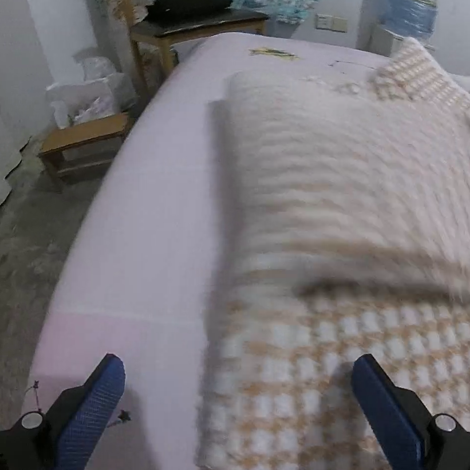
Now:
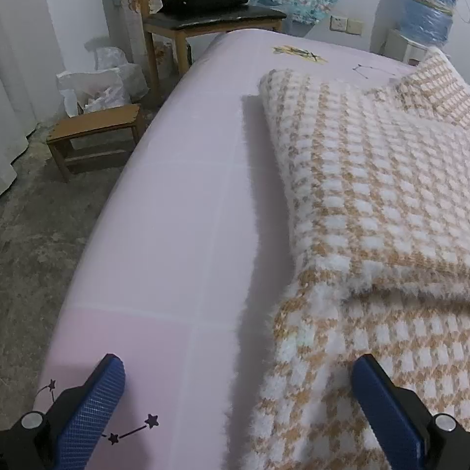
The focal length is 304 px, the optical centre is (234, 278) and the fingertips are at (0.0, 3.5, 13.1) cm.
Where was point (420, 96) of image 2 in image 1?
[395, 86]
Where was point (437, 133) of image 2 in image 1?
[409, 123]
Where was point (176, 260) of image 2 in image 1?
[146, 262]
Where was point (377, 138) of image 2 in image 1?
[339, 131]
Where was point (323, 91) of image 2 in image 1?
[287, 89]
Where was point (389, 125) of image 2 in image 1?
[355, 118]
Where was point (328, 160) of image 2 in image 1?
[285, 156]
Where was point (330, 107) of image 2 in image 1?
[293, 104]
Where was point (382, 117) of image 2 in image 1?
[348, 111]
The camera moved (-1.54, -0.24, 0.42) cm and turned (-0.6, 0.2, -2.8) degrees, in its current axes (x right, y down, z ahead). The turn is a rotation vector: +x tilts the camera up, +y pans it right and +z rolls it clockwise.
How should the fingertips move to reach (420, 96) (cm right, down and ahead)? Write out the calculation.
Match in image 1: (395, 86)
Lens distortion: too large to triangulate
Depth by eye ≈ 19.5 cm
Right of the camera ≈ 16.5 cm
Down from the camera ≈ -16.1 cm
Offset = (right, down, depth) − fingertips = (16.5, -16.1, 19.5) − (0.0, 3.5, 13.1) = (16.5, -19.6, 6.4) cm
Between the fingers? no
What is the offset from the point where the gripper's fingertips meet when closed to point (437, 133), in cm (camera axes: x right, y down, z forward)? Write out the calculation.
Match in image 1: (409, 123)
Lens distortion: too large to triangulate
Depth by eye ≈ 14.9 cm
Right of the camera ≈ 13.3 cm
Down from the camera ≈ -9.5 cm
Offset = (right, down, depth) − fingertips = (13.3, -9.5, 14.9) − (0.0, 3.5, 13.1) = (13.3, -13.0, 1.8) cm
Between the fingers? no
